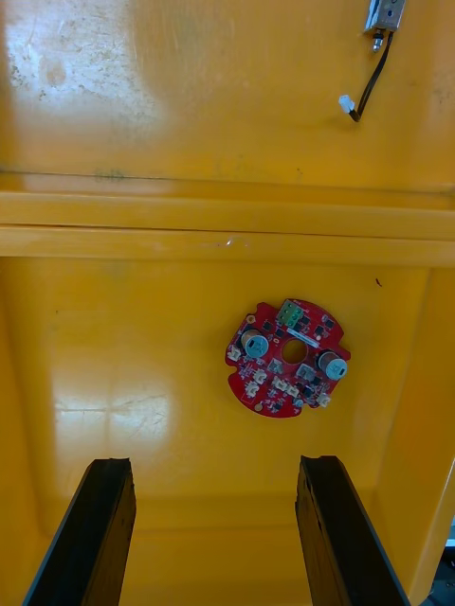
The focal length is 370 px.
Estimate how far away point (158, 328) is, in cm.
26.7
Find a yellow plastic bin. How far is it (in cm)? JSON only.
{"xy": [241, 156], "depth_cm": 23.2}
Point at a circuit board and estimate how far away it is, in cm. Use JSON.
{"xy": [261, 375], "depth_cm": 27.0}
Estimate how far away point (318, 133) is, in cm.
23.1
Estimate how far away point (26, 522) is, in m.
0.303
